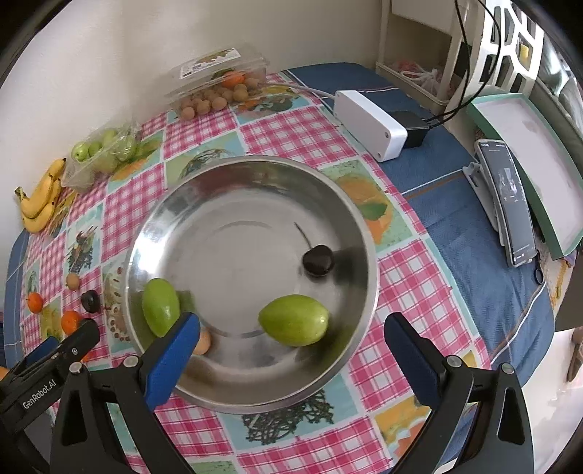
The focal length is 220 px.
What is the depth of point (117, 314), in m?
0.191
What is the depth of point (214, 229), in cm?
22.0
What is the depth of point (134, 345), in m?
0.147
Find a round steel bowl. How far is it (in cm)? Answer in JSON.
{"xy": [227, 236], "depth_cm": 21.6}
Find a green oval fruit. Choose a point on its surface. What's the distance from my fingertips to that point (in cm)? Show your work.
Where the fingertips would meet: at (292, 312), depth ≈ 12.9 cm
Green oval fruit: at (296, 319), depth ≈ 14.8 cm
Forward = object depth - fingertip depth = 14.8 - 12.9 = 1.9 cm
Right of the fingertips ≈ 0.3 cm
Down from the fingertips ≈ 1.1 cm
Distance = sqrt(forward^2 + right^2 + down^2) = sqrt(1.9^2 + 0.3^2 + 1.1^2) = 2.2 cm
